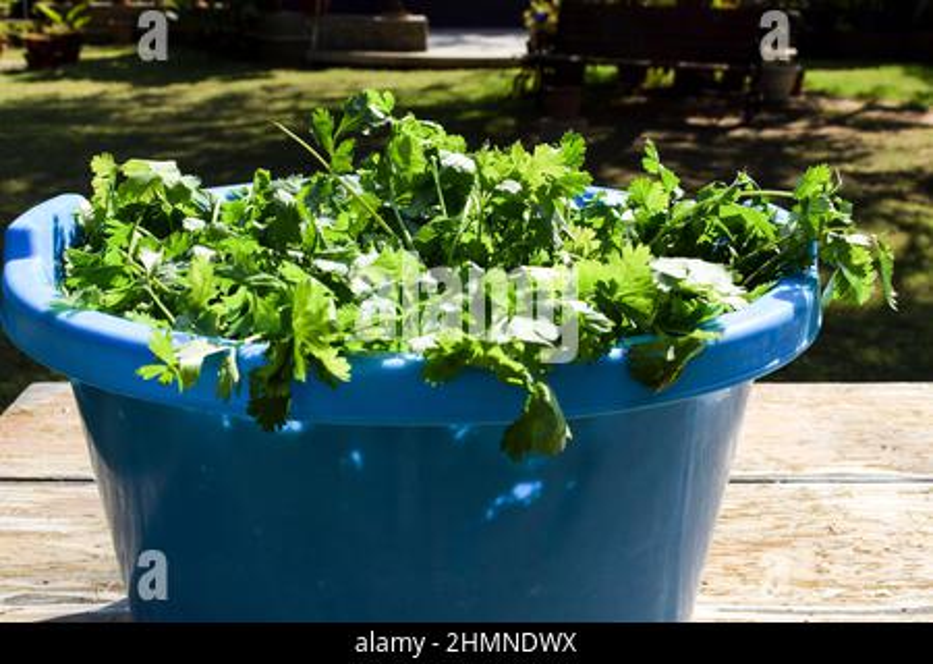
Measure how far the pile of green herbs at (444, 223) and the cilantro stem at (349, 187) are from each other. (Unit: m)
roughly 0.053 m
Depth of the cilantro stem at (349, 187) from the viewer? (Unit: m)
roughly 0.942 m
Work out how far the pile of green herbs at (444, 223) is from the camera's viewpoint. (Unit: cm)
roughly 91.9 cm
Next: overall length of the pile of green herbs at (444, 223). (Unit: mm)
roughly 374 mm
